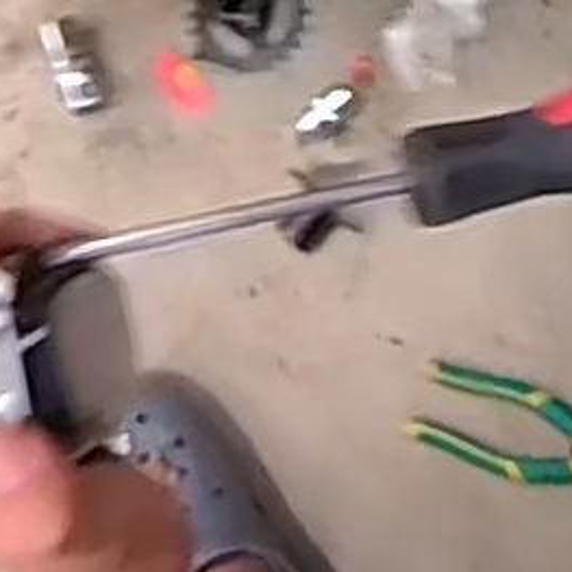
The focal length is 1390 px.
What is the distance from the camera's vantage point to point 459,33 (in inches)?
37.23

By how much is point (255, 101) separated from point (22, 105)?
16.6cm

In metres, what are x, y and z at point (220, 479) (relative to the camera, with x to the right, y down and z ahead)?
(-0.043, 0.128, 0.916)

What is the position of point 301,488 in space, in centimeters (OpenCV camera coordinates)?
(1.0, 13.7, 93.9)

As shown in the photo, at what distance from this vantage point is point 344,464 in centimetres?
93.3

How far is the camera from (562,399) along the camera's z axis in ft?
2.962

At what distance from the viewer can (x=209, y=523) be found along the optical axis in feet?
2.889

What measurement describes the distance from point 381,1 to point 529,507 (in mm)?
353

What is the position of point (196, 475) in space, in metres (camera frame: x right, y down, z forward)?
(-0.058, 0.123, 0.907)

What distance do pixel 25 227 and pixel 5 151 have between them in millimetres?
665

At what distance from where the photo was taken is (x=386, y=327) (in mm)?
935

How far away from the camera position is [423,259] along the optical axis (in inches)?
36.94

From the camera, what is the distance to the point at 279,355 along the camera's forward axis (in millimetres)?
952

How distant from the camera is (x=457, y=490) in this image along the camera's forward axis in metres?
0.902

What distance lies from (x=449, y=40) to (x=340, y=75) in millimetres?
79

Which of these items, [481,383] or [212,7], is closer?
[481,383]

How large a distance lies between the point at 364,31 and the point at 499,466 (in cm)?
31.0

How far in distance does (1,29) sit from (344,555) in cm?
45.5

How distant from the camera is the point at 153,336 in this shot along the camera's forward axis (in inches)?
37.47
